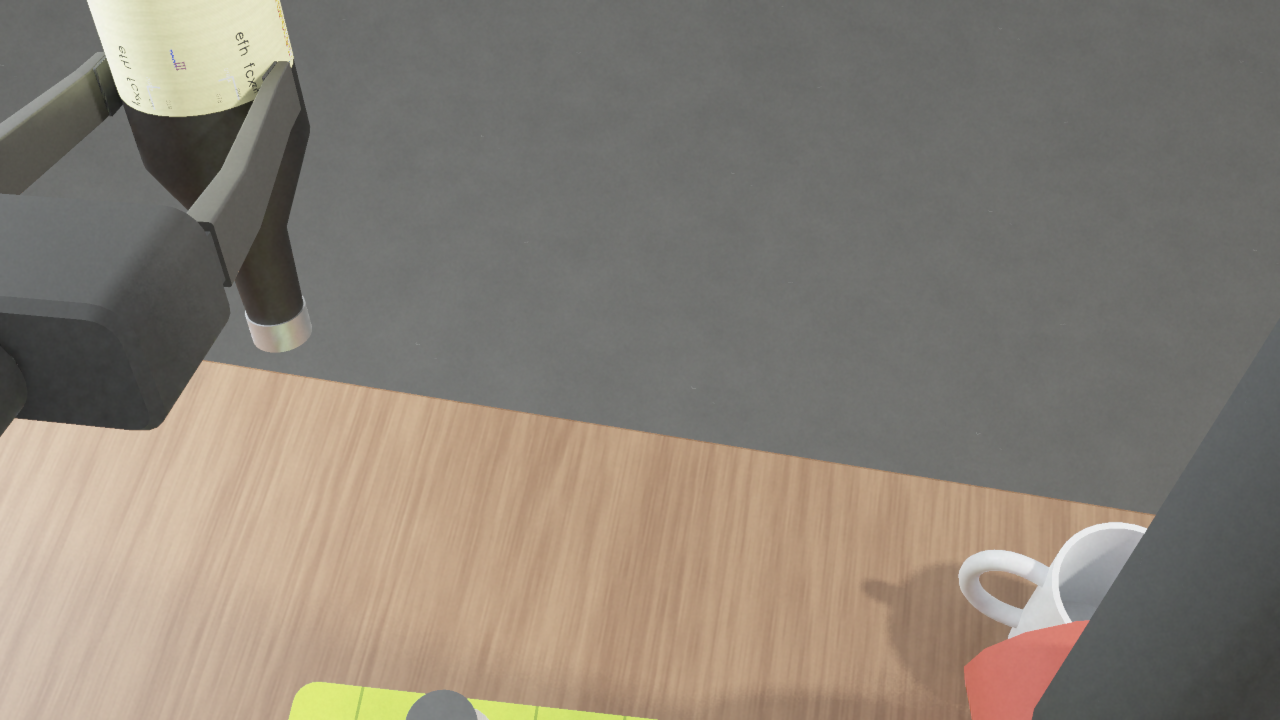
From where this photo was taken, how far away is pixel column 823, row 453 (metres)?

1.507 metres

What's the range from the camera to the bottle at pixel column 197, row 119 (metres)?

0.599 metres

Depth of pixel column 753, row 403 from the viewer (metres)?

1.539 metres

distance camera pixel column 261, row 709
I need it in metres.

0.709 metres

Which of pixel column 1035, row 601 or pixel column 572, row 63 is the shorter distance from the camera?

pixel column 1035, row 601

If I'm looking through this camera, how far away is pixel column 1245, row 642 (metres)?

0.373 metres

